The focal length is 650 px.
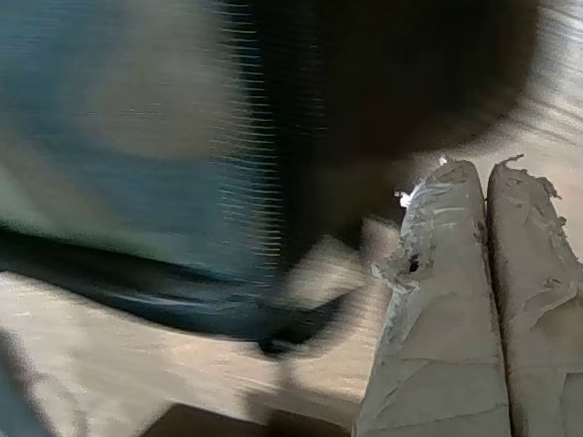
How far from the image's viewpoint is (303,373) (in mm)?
463

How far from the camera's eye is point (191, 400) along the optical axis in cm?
55.7

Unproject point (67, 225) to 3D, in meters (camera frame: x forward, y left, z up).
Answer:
(0.224, 0.069, -0.002)

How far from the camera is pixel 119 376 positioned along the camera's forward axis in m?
0.598

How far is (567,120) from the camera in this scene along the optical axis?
0.276 metres

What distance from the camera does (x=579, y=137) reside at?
276 mm

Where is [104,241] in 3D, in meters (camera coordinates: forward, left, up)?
(0.222, 0.058, -0.007)

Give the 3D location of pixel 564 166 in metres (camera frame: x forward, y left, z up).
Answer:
(0.286, -0.128, 0.025)

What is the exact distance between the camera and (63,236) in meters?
0.231

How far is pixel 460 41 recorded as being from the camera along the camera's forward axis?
0.270m

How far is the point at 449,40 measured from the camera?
0.263 metres

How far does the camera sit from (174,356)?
53.5 cm
